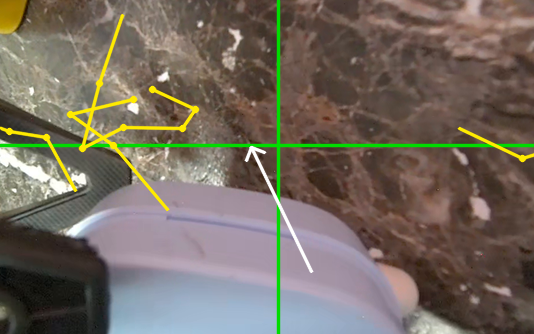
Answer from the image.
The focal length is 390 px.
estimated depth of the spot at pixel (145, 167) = 15.4 centimeters
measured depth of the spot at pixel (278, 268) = 8.1 centimeters
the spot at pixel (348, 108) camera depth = 11.5 centimeters
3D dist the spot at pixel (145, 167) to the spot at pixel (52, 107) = 6.4 centimeters
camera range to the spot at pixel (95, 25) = 14.9 centimeters
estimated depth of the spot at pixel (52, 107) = 17.3 centimeters
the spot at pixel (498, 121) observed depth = 10.1 centimeters
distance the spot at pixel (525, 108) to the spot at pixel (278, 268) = 6.7 centimeters
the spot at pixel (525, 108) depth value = 9.8 centimeters
